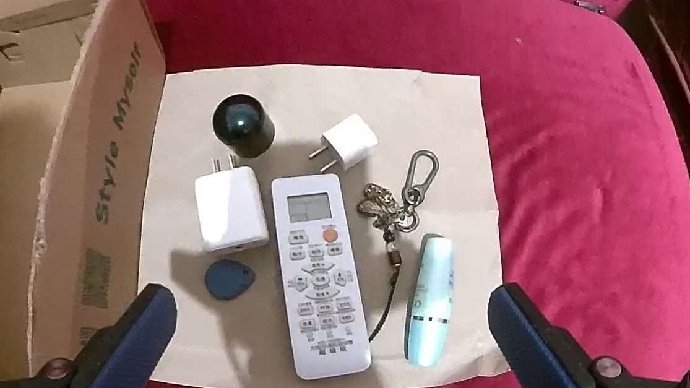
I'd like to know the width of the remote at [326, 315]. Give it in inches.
1.8 inches
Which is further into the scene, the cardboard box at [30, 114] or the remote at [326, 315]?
The cardboard box
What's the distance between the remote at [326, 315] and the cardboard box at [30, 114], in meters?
0.326 meters
